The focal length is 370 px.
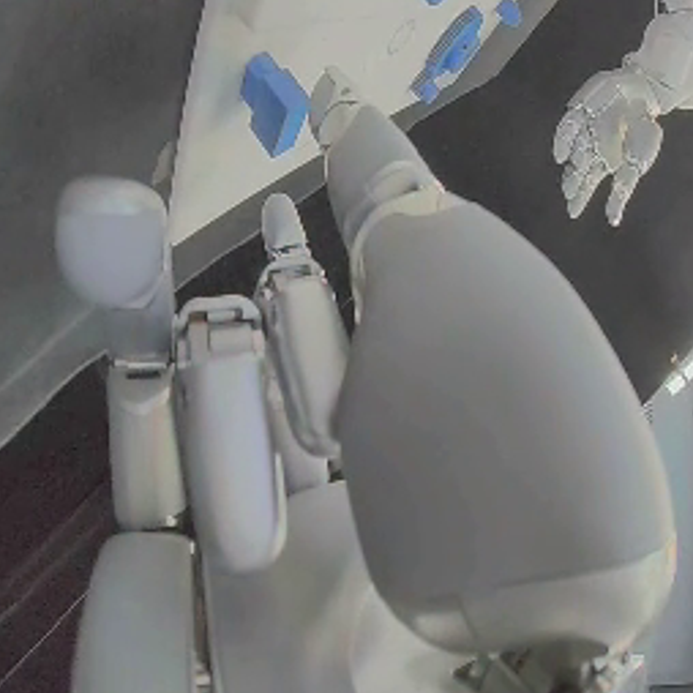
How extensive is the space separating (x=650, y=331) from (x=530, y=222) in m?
0.526

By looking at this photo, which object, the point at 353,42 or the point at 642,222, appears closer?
the point at 353,42

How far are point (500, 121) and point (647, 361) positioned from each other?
82.0 centimetres

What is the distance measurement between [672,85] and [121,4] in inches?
16.91

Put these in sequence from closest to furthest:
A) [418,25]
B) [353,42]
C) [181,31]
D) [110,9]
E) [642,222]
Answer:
[110,9], [181,31], [353,42], [418,25], [642,222]

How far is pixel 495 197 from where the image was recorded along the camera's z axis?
97.4 cm

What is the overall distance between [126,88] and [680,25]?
43.8 cm

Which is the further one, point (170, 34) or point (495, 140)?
point (495, 140)

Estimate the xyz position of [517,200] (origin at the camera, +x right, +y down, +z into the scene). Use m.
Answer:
(0.498, -0.332, 0.957)

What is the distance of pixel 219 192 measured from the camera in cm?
17.3

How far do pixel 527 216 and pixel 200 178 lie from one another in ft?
3.412

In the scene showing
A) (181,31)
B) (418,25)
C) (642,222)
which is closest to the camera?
(181,31)

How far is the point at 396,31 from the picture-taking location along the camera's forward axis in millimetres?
171

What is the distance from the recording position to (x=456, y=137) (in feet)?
3.117

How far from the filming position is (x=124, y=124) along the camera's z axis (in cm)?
9.3

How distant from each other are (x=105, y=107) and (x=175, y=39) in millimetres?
25

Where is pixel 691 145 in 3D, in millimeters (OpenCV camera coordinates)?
(1038, -437, 714)

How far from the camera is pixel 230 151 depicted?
0.487 ft

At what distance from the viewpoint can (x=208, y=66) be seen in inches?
3.75

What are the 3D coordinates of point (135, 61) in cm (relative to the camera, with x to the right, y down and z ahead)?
(-5.9, -5.8, 7.8)

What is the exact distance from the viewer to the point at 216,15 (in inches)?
3.16

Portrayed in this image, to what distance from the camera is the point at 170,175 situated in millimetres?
133

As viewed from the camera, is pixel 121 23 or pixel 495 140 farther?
pixel 495 140
